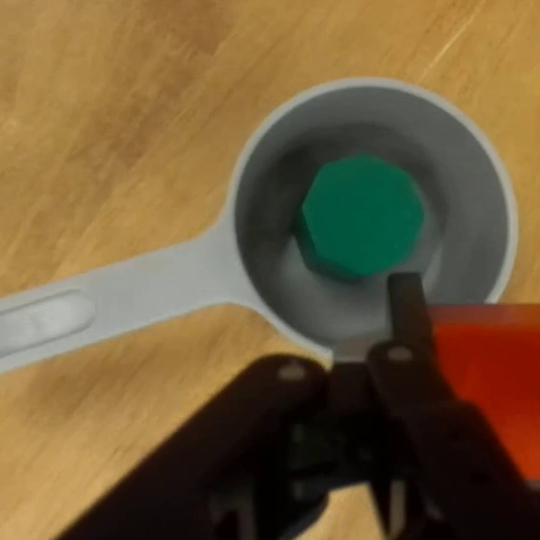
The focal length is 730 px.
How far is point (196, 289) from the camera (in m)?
0.199
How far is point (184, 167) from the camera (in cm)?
26.3
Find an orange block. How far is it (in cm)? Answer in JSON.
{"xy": [511, 349], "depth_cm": 14.8}
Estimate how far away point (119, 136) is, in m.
0.260
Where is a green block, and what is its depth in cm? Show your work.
Pixel: (358, 222)
Endpoints: (305, 196), (414, 245)
Apparent size = √((414 - 305)² + (245 - 196)²) = 120 px
Actual size ≈ 3.7 cm
Distance from the camera = focal length × actual size / apparent size = 730 × 3.7 / 120 = 22.5 cm
